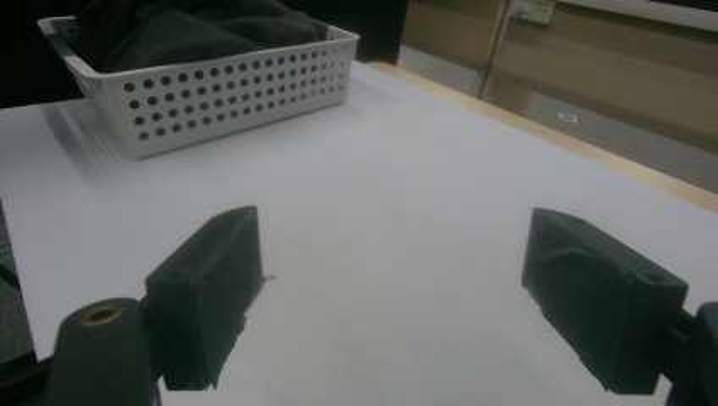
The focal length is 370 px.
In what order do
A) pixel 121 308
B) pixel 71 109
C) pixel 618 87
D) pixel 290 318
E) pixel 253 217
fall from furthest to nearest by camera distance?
pixel 618 87
pixel 71 109
pixel 290 318
pixel 253 217
pixel 121 308

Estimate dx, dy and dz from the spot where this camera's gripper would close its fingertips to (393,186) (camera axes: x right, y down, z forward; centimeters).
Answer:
(2.5, -2.4, 23.0)

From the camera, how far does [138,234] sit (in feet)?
0.865

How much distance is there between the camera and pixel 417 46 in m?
1.730

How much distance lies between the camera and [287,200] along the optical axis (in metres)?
0.310

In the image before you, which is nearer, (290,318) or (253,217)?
(253,217)

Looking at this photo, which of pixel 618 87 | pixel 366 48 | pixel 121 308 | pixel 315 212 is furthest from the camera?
pixel 618 87

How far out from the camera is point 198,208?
0.956ft

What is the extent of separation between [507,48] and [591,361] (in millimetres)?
1683

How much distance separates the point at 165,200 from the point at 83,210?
56 millimetres

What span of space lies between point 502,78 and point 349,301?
1598 mm

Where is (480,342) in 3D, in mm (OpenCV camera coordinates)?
(74, 84, 222)

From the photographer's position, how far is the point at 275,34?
0.393 metres

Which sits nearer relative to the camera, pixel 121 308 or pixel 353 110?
pixel 121 308

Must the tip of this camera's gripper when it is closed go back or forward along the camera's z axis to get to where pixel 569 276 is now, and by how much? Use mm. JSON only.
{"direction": "back", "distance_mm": 33}

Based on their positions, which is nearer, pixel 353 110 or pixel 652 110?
pixel 353 110

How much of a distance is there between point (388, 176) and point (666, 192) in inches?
11.73

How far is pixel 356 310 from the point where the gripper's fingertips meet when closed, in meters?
0.134

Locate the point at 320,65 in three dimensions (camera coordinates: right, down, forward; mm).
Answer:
(-42, -158, 417)

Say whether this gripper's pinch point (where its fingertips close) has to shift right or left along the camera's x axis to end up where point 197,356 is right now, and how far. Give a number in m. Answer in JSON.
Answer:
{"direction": "left", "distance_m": 0.038}

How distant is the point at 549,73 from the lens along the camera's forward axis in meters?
1.460

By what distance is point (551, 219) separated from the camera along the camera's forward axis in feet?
0.281

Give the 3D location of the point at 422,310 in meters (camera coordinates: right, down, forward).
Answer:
(0.042, 0.069, 0.237)

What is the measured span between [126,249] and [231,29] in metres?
0.239

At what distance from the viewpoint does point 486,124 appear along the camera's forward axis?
0.472m

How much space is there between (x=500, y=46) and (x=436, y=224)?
1485 millimetres

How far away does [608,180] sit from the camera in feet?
1.287
